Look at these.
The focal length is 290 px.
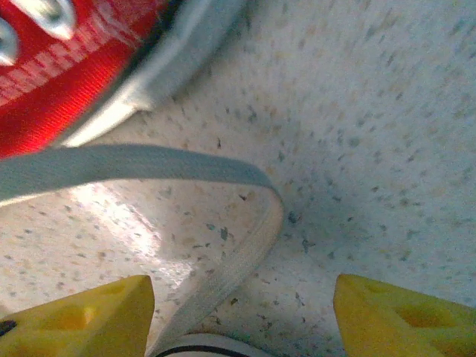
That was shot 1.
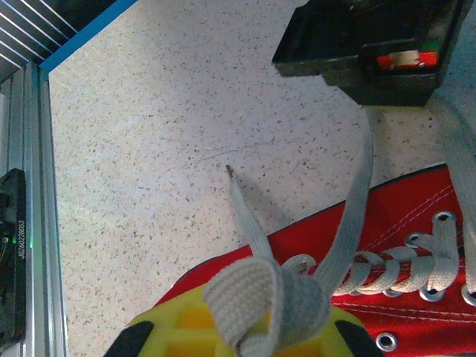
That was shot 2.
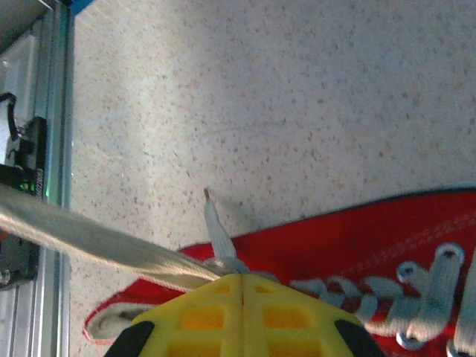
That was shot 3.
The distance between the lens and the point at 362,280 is 4.6 inches.
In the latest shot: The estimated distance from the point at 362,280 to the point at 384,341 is 0.9 inches.
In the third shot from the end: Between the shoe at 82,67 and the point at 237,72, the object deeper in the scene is the point at 237,72.
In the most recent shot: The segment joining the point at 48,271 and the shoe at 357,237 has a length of 11.4 inches.
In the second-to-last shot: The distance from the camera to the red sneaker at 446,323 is 4.6 inches.
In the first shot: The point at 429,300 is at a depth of 2.8 inches.
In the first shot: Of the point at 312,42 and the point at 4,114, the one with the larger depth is the point at 312,42.
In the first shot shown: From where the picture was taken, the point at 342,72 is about 3.9 inches away.
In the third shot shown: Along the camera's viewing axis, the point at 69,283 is 10.3 inches out.
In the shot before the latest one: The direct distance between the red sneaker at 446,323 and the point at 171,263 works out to 6.8 inches.
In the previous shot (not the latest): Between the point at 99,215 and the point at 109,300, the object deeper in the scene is the point at 99,215.
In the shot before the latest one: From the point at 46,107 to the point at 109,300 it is 11.9 inches.
